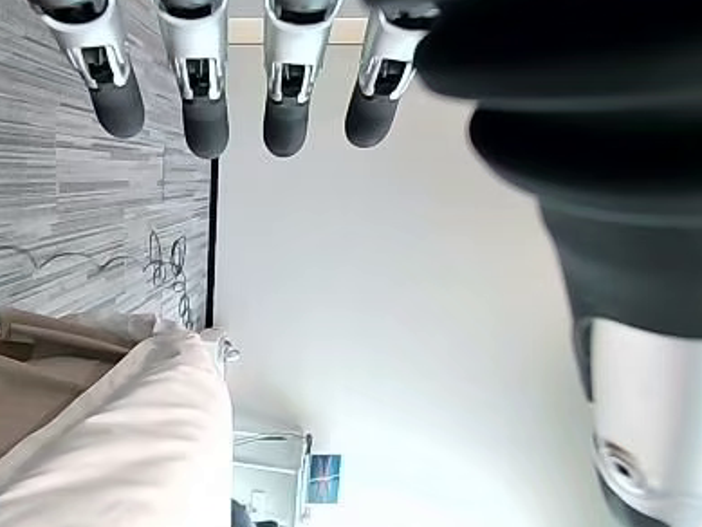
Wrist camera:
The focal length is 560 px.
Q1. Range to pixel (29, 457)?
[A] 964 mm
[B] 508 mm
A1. [B]

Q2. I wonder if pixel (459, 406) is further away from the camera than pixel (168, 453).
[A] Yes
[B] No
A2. [A]

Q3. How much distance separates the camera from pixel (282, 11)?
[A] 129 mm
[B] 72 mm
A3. [A]

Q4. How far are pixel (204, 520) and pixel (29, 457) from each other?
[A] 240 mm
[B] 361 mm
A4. [A]

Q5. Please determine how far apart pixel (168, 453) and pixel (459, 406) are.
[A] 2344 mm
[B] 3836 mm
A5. [A]

